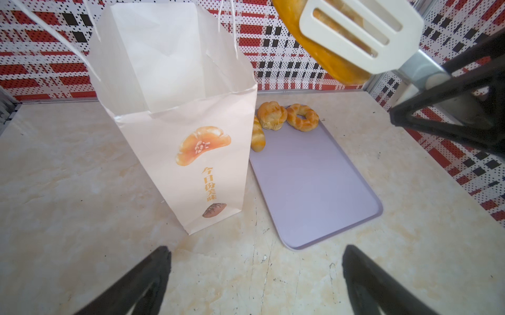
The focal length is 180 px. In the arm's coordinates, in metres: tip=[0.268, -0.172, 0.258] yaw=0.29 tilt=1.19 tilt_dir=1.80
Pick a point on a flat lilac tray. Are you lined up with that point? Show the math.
Flat lilac tray: pixel (308, 185)
Where the gripper would land if lowered straight down: (232, 299)
Offset right in the image ≈ 0.164 m
Offset up in the image ≈ 0.203 m
Image right, in the arm's axes = (cos(yaw), sin(yaw)) = (cos(0.29), sin(0.29)) = (0.958, 0.286)
Image up, in the arm's axes = (-sin(yaw), cos(yaw)) = (-0.286, 0.958)
Move = offset right × image right + offset up × image up = 0.164 × (0.958, 0.286) + 0.203 × (-0.286, 0.958) = (0.099, 0.241) m
Target = tip + move = (0.268, -0.172) + (0.099, 0.241) = (0.367, 0.069) m
Length of the move = √(0.099² + 0.241²) = 0.261 m
Lined up (within 0.02 m)? 0.261 ≥ 0.02, so no
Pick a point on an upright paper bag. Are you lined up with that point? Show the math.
Upright paper bag: pixel (175, 130)
Where the gripper would land if lowered straight down: (232, 299)
Offset right in the image ≈ -0.065 m
Offset up in the image ≈ 0.088 m
Image right, in the arm's axes = (cos(yaw), sin(yaw)) = (cos(0.29), sin(0.29)) = (0.958, 0.286)
Image up, in the arm's axes = (-sin(yaw), cos(yaw)) = (-0.286, 0.958)
Move = offset right × image right + offset up × image up = -0.065 × (0.958, 0.286) + 0.088 × (-0.286, 0.958) = (-0.087, 0.066) m
Target = tip + move = (0.268, -0.172) + (-0.087, 0.066) = (0.181, -0.106) m
Length of the move = √((-0.087)² + 0.066²) = 0.109 m
Lined up (within 0.02 m)? 0.109 ≥ 0.02, so no
